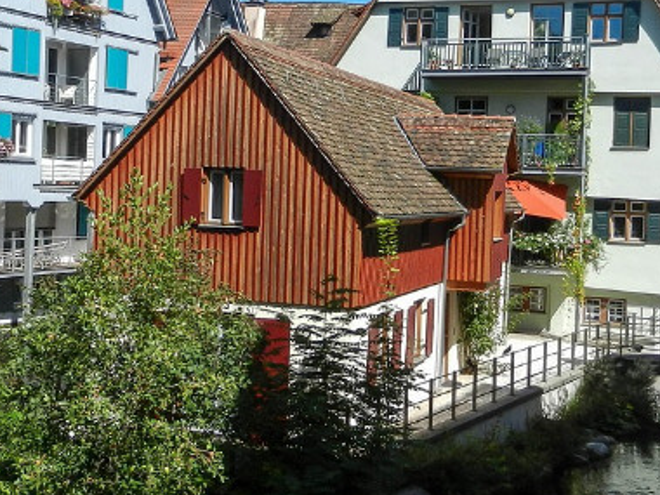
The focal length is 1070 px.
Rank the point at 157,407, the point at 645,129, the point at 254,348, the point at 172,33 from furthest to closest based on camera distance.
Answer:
the point at 172,33, the point at 645,129, the point at 254,348, the point at 157,407

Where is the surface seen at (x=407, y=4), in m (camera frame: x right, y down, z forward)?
(2.52, -7.93, 34.61)

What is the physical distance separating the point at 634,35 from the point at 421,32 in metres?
6.74

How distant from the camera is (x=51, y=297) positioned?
1093cm

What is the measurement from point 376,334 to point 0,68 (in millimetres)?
19443

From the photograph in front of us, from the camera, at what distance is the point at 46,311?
11185mm

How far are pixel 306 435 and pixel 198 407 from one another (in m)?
3.19

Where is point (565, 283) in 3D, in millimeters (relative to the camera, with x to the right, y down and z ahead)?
(7197, 1099, 33037)

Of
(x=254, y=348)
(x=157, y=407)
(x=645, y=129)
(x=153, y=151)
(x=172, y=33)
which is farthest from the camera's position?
(x=172, y=33)

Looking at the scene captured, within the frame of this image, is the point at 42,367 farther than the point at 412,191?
No

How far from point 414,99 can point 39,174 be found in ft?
45.1

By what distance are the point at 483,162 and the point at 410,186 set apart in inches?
89.7

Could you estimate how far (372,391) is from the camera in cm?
1447

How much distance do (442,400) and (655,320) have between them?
12.4 m

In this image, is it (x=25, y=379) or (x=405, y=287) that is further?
(x=405, y=287)

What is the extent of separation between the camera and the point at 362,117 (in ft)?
76.2

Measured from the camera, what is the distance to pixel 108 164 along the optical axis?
72.1 ft

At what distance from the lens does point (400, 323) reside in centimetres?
2140

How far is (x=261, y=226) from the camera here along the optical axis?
808 inches

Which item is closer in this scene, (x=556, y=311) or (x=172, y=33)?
(x=556, y=311)

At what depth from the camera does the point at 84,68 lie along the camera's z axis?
1477 inches

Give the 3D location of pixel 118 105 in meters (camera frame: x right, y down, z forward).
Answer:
(-7.62, -5.14, 38.32)

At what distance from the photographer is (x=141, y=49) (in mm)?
39310
